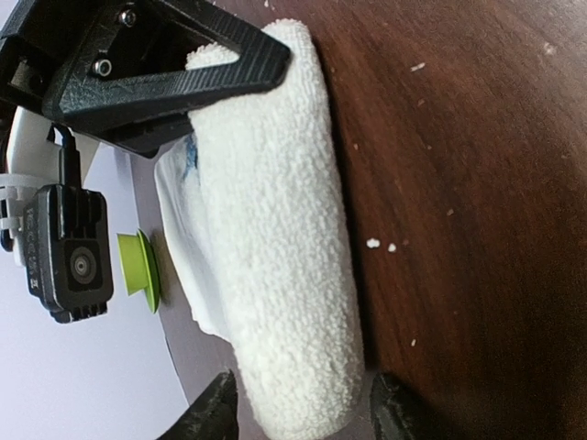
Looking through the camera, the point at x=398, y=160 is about 7.9 centimetres away.
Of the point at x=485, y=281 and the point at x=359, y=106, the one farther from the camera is the point at x=359, y=106.
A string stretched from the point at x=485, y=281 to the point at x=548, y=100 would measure 4.3 centimetres.
